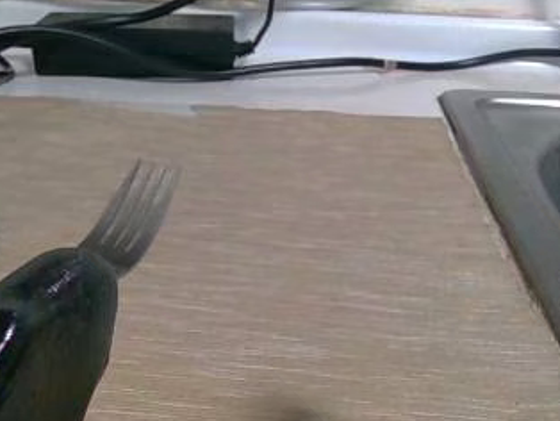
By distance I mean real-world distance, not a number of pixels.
How far is point column 259, row 197 away from point column 111, row 186? Tell me briefly. -> 6.5 cm
Relative to point column 539, row 402, how far back does point column 259, row 197 sit? Answer in a sentence. -> My estimate is 11.8 cm.
What's the range from the camera to point column 111, row 186? Answer in a sentence. -> Its depth is about 31.4 cm.
Please tell me the depth of point column 352, row 225 as seen from the camera. Answer in a sentence. -> The camera is 28.8 cm from point column 352, row 225.
which one closer to camera, point column 332, row 109 or point column 293, row 47? Answer in a sentence. -> I'd say point column 332, row 109.
how about point column 459, row 220, is it farther than 13 cm from the camera -> Yes.
